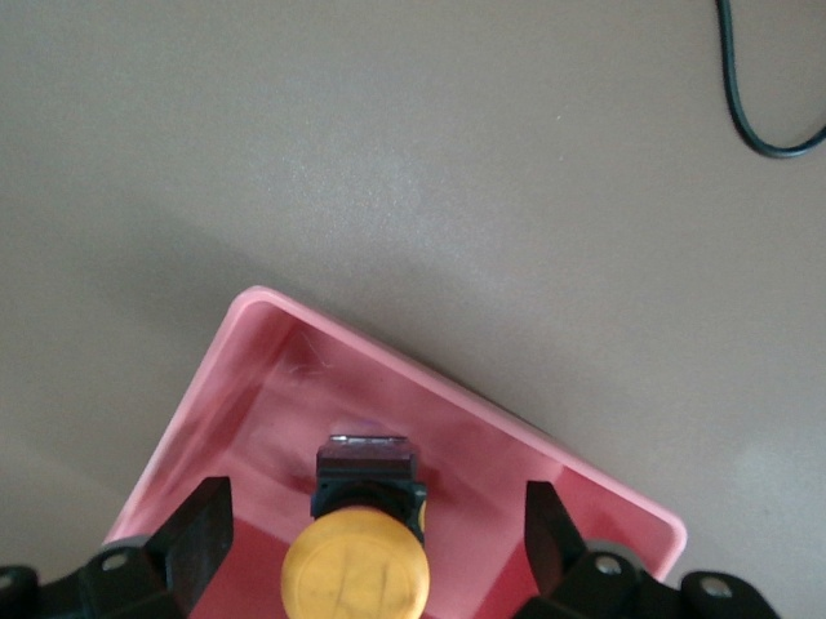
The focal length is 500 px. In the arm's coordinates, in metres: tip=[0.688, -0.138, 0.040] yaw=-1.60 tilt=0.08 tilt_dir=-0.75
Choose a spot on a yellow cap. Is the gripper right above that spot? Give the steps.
Yellow cap: pixel (356, 566)
Spot straight below the gripper: (383, 493)
Gap right in the image ≈ -0.007 m
Gap up in the image ≈ -0.003 m
Image right, in the arm's axes = (cos(yaw), sin(yaw)) = (cos(-1.60), sin(-1.60)) = (-0.029, -1.000)
Image up, in the arm's axes = (-sin(yaw), cos(yaw)) = (1.000, -0.029)
Move = gap right * image right + gap up * image up = -0.007 * (-0.029, -1.000) + (-0.003) * (1.000, -0.029) = (-0.003, 0.007) m
New position = tip + move = (0.688, -0.138) + (-0.003, 0.007) = (0.685, -0.131) m
Distance to move = sqrt((-0.003)^2 + 0.007^2) = 0.008 m
Lined up (within 0.02 m)? 0.008 < 0.02, so yes
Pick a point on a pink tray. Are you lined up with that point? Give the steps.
Pink tray: pixel (288, 379)
Spot straight below the gripper: (383, 493)
Gap right in the image ≈ -0.038 m
Gap up in the image ≈ 0.030 m
Image right, in the arm's axes = (cos(yaw), sin(yaw)) = (cos(-1.60), sin(-1.60)) = (-0.029, -1.000)
Image up, in the arm's axes = (-sin(yaw), cos(yaw)) = (1.000, -0.029)
Move = gap right * image right + gap up * image up = -0.038 * (-0.029, -1.000) + 0.030 * (1.000, -0.029) = (0.031, 0.037) m
New position = tip + move = (0.688, -0.138) + (0.031, 0.037) = (0.719, -0.101) m
Distance to move = sqrt(0.031^2 + 0.037^2) = 0.048 m
Lined up (within 0.02 m)? 0.048 >= 0.02, so no
